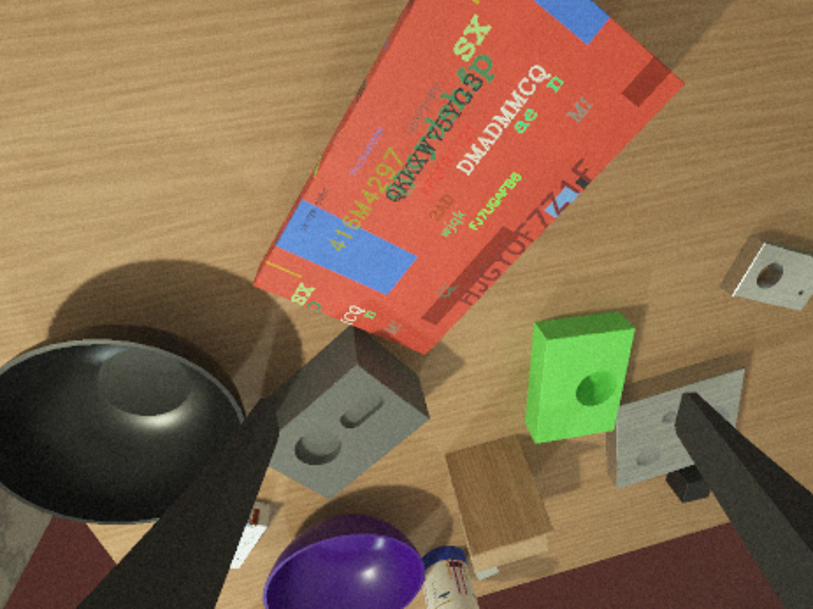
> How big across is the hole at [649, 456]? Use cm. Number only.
2.6
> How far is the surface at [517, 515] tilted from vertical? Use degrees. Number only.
17
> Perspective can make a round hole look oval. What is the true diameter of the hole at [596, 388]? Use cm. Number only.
3.7
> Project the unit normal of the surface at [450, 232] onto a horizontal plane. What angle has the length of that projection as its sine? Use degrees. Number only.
16
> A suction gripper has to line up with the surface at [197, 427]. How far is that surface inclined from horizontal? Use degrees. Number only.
42
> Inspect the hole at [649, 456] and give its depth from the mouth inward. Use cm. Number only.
0.5
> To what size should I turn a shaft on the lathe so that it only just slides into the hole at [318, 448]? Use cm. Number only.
3.2
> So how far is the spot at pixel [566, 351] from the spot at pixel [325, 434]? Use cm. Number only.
19.1
